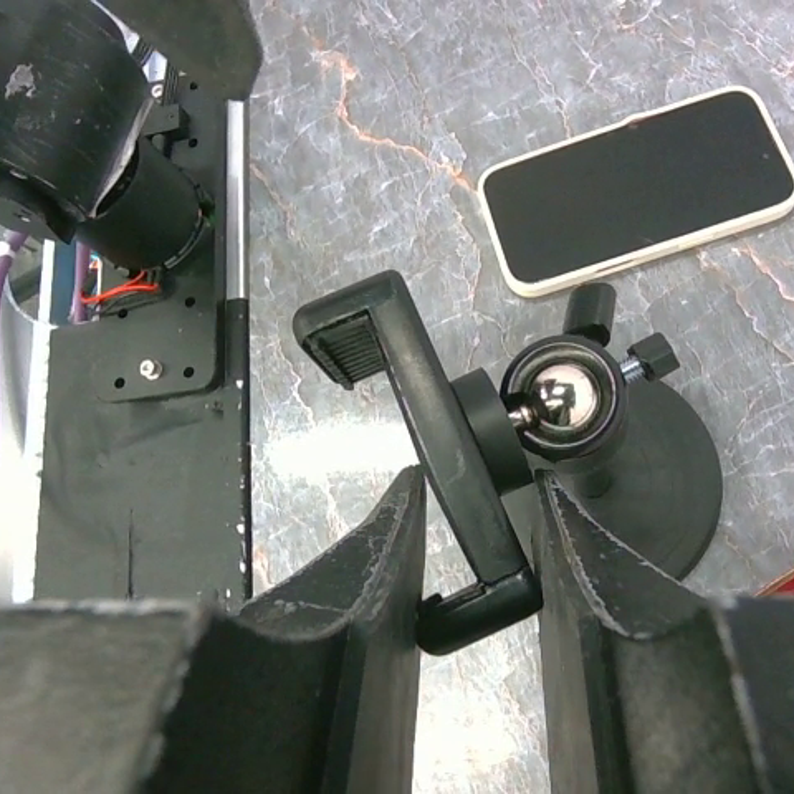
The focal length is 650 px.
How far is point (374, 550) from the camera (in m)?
0.098
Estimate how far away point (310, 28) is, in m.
0.393
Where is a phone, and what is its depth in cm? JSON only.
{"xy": [695, 172], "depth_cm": 32.1}
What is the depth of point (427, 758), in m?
0.285
